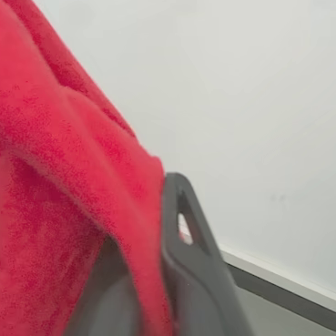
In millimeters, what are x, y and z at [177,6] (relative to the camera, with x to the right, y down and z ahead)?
(14, -224, 611)

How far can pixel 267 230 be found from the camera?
2.231 feet

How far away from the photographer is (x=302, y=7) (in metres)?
0.53

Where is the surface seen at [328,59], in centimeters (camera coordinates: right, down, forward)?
(19.6, -13.3, 53.6)

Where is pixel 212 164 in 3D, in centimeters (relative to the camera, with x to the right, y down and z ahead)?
(6.9, -0.6, 68.6)

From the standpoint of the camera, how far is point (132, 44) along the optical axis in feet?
2.21

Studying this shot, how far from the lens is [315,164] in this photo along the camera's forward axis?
0.60m

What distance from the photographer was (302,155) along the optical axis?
0.60 meters

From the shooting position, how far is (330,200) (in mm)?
607

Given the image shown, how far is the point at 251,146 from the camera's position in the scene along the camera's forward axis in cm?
63.7

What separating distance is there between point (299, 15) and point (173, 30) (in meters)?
0.18

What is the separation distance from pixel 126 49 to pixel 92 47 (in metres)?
0.07

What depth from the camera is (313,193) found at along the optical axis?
616 mm

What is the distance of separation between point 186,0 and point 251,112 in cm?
17.6

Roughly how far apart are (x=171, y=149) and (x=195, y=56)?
0.513 ft

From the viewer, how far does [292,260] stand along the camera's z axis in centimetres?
67.8
